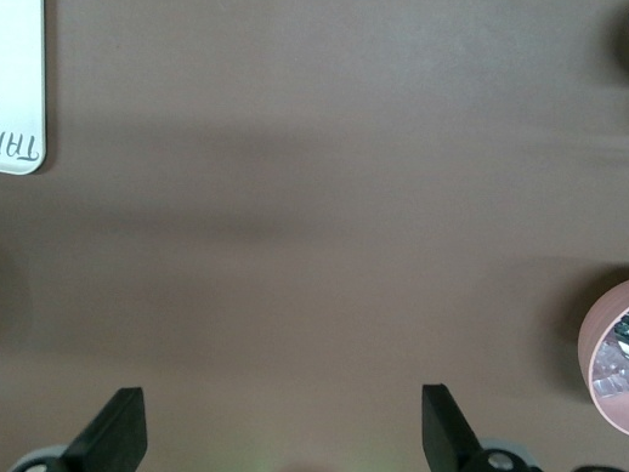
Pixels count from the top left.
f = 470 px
<question>Determine whether the spot at pixel [538, 204] is positioned at a distance of less than 120 cm from the camera.</question>
<answer>Yes.</answer>
<question>Length of the straight line joining the spot at pixel [538, 204] and the spot at pixel [143, 272]? Use cm. Reply in plain English.</question>
<answer>The 3D distance between the spot at pixel [538, 204] and the spot at pixel [143, 272] comes to 48.5 cm.</answer>
<question>camera to the spot at pixel [143, 272] distance pls
Use cm. Reply in plain English.</question>
<answer>Measured from the camera, the spot at pixel [143, 272] is 59.5 cm away.</answer>
<question>What is the depth value of the spot at pixel [442, 87]? Use cm. Reply in plain English.</question>
<answer>Looking through the camera, the spot at pixel [442, 87] is about 50.5 cm away.</answer>
<question>Give me the range from the camera to the spot at pixel [544, 170]. Use cm. Reply in plain English.</question>
<answer>The z-distance from the camera to the spot at pixel [544, 170] is 52.7 cm.</answer>
<question>What is the true 3D distance from the spot at pixel [624, 234] to the spot at pixel [69, 123]? Use cm. Reply in plain English.</question>
<answer>From the spot at pixel [624, 234] to the spot at pixel [69, 123] it is 66.1 cm.</answer>
<question>From where this photo was taken, how far away is the spot at pixel [624, 234]? Use cm. Reply in plain English.</question>
<answer>Measured from the camera, the spot at pixel [624, 234] is 54.5 cm away.</answer>
<question>At what distance from the camera does the spot at pixel [69, 123] appear? Use cm. Reply in plain English.</question>
<answer>The distance from the camera to the spot at pixel [69, 123] is 54.1 cm.</answer>
